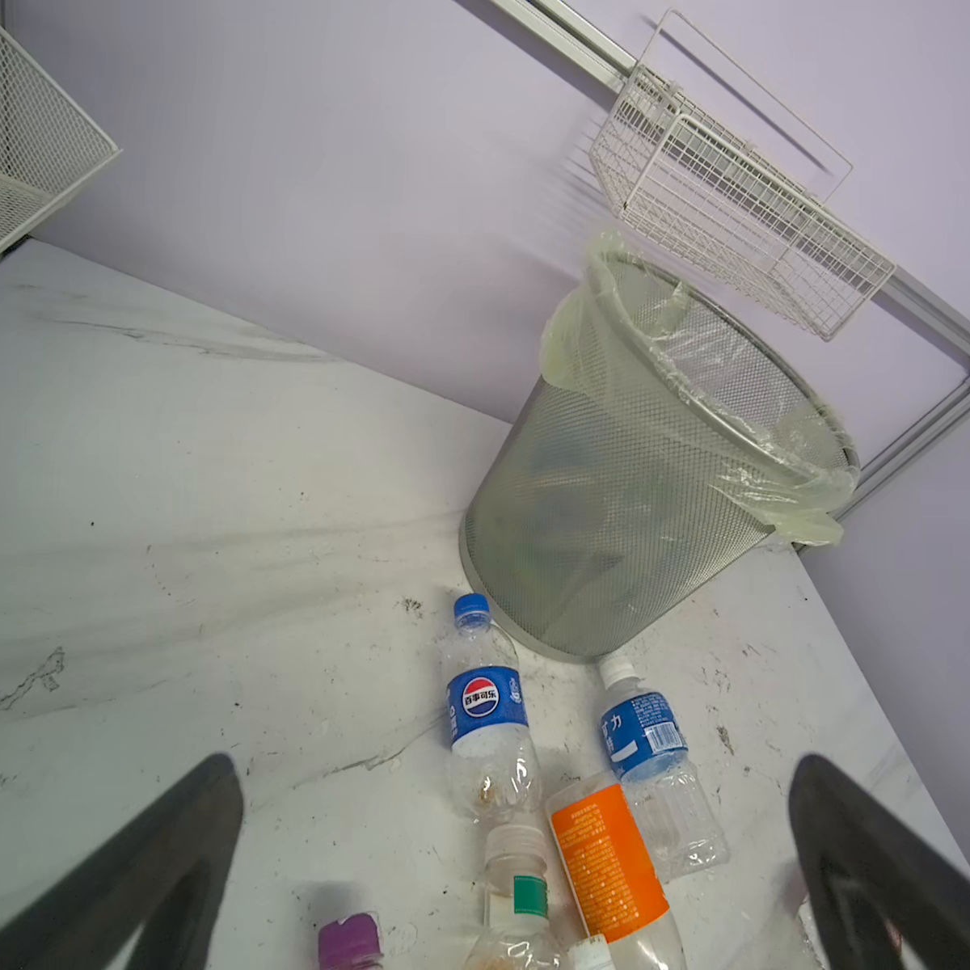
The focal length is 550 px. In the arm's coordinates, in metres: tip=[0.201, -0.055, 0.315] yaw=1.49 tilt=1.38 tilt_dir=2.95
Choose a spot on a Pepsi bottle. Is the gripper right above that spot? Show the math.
Pepsi bottle: pixel (494, 769)
Where the gripper would land: below the image
Offset right in the image ≈ 0.122 m
Offset up in the image ≈ 0.129 m
Image right, in the arm's axes = (cos(yaw), sin(yaw)) = (cos(1.49), sin(1.49)) = (0.081, 0.997)
Image up, in the arm's axes = (-sin(yaw), cos(yaw)) = (-0.997, 0.081)
Move = offset right × image right + offset up × image up = 0.122 × (0.081, 0.997) + 0.129 × (-0.997, 0.081) = (-0.119, 0.132) m
Goal = tip + move = (0.201, -0.055) + (-0.119, 0.132) = (0.082, 0.077) m
Distance to move = √((-0.119)² + 0.132²) = 0.178 m
Lined up (within 0.02 m)? 0.178 ≥ 0.02, so no
